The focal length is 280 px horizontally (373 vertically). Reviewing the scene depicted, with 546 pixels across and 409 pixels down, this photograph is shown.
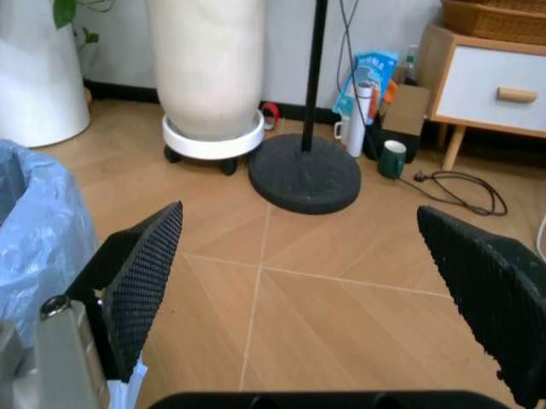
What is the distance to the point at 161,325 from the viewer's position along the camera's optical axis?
1.969 feet

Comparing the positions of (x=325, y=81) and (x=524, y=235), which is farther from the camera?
(x=325, y=81)

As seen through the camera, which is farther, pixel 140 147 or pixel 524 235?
pixel 140 147

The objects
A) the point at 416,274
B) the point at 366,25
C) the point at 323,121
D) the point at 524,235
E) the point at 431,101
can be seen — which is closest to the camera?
the point at 416,274

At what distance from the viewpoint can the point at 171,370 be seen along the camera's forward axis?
538mm

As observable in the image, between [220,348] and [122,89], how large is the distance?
1320 millimetres

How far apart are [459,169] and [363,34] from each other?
0.610 metres

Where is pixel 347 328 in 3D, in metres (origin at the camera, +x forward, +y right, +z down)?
(0.623, 0.174, 0.209)

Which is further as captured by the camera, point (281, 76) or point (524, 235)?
point (281, 76)

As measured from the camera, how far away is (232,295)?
0.668m

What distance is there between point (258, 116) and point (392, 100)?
527 millimetres

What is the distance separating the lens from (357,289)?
701 millimetres

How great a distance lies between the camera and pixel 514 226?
918 mm

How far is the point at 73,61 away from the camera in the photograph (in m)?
1.114

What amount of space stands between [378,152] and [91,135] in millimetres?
1233

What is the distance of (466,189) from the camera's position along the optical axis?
105.5cm

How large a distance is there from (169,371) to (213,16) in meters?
0.701

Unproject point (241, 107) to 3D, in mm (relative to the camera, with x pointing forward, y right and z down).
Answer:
(952, -101, -254)

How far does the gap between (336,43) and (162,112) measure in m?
0.892

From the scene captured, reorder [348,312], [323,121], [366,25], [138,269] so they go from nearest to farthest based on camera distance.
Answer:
1. [138,269]
2. [348,312]
3. [366,25]
4. [323,121]

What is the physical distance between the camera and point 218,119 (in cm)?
93.1

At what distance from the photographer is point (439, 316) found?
66.0 cm

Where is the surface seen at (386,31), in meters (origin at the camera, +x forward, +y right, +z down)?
(1.233, 0.518, -0.588)
